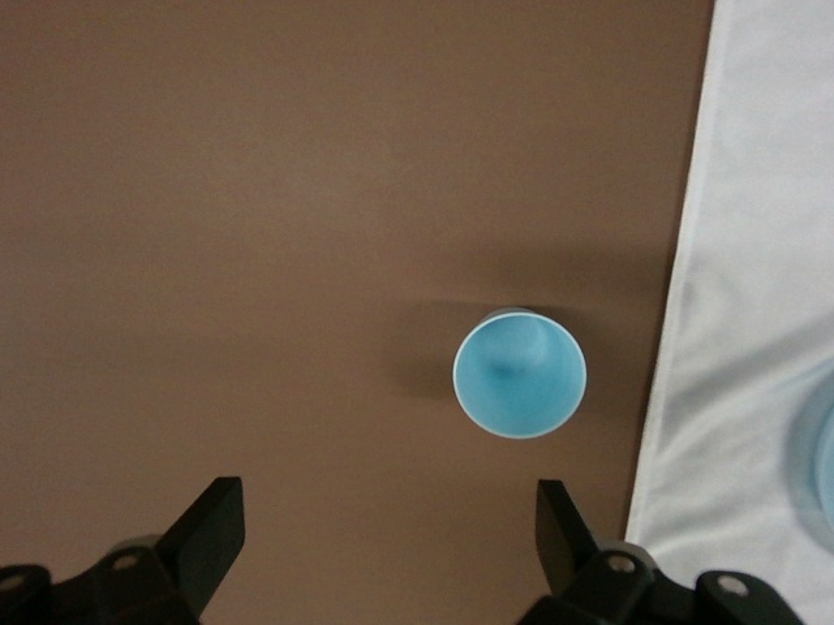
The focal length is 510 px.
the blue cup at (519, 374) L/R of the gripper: right
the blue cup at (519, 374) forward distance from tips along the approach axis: 21 centimetres
